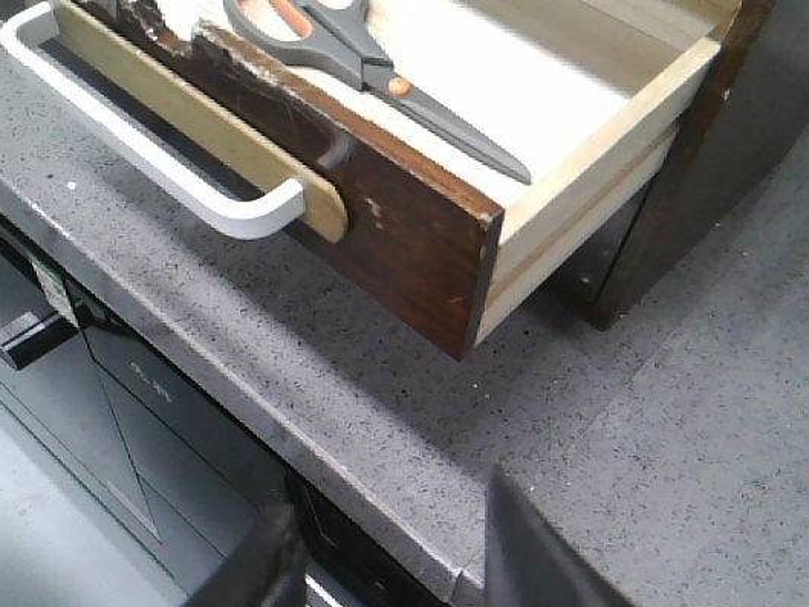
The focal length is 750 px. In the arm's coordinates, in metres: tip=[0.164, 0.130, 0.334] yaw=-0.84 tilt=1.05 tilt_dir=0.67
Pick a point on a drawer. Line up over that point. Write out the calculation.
Drawer: pixel (581, 84)
Where the gripper would land: below the image
Gap right in the image ~ 0.101 m
Gap up in the image ~ 0.282 m
Image right, in the arm's axes = (cos(yaw), sin(yaw)) = (cos(-0.84), sin(-0.84)) = (0.667, -0.745)
Image up, in the arm's axes = (-sin(yaw), cos(yaw)) = (0.745, 0.667)
Move = gap right * image right + gap up * image up = 0.101 * (0.667, -0.745) + 0.282 * (0.745, 0.667) = (0.277, 0.113) m
Target = tip + move = (0.164, 0.130) + (0.277, 0.113) = (0.441, 0.243) m
Distance to move = sqrt(0.277**2 + 0.113**2) = 0.299 m
Lined up already (within 0.02 m)? 0.299 >= 0.02, so no
